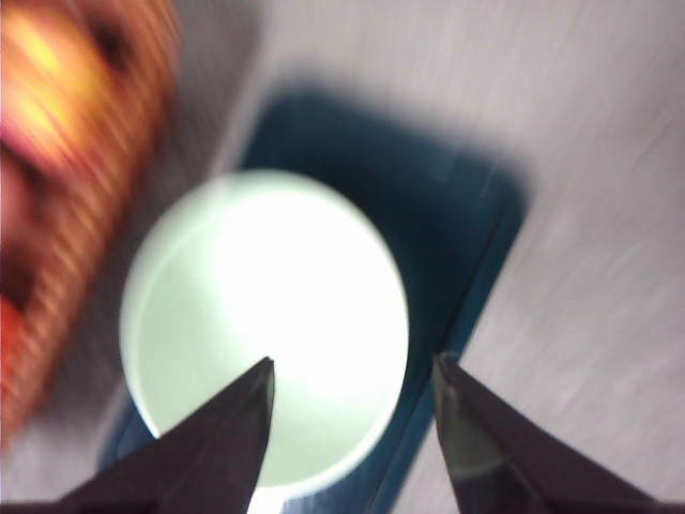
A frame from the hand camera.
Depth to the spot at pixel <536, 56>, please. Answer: 244 millimeters.
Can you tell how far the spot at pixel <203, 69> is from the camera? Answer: 282 millimeters.
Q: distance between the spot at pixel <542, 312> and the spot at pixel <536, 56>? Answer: 128 millimeters.
